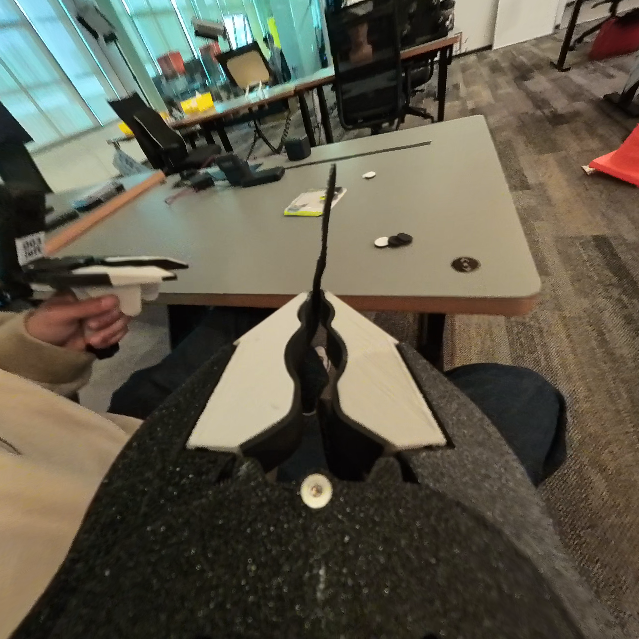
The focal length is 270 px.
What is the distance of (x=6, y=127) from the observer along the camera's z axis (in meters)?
2.863

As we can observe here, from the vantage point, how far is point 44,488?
0.203 meters

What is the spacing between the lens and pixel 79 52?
4.674 m

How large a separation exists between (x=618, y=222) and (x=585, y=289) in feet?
1.703

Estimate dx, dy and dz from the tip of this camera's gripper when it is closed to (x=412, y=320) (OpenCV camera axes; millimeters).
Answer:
(401, 22, 1002)

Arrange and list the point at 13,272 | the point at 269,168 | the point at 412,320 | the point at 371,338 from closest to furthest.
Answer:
1. the point at 371,338
2. the point at 13,272
3. the point at 269,168
4. the point at 412,320

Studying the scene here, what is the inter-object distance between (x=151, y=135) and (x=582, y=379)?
319.6cm

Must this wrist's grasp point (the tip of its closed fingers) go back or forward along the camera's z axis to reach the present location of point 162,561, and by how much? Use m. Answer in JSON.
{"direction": "back", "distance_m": 0.110}

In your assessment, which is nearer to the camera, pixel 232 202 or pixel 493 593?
pixel 493 593

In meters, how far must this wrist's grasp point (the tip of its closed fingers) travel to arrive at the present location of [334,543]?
0.120

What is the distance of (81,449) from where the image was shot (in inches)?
9.81

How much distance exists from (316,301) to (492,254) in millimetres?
339

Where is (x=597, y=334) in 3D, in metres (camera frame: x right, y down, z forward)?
(0.952, 0.051, 0.919)

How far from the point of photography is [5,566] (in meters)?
0.164

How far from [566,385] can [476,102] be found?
3558 mm

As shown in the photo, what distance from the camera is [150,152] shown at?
2338 mm

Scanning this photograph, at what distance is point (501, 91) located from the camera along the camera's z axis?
3.032 metres

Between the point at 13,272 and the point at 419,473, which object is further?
the point at 13,272

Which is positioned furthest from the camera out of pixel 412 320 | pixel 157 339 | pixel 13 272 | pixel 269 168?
pixel 412 320

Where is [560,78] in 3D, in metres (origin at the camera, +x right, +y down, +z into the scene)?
(2.556, -2.560, 2.842)

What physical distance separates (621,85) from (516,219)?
3.545 metres

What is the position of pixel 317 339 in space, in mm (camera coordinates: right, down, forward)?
(-9, 88, 1147)

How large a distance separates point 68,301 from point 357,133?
3863mm

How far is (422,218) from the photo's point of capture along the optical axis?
18.50 inches

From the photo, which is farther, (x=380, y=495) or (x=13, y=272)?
(x=13, y=272)

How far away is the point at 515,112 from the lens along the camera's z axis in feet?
8.203

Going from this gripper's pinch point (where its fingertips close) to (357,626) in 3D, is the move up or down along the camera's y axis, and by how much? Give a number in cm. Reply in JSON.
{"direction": "down", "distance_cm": 5.8}
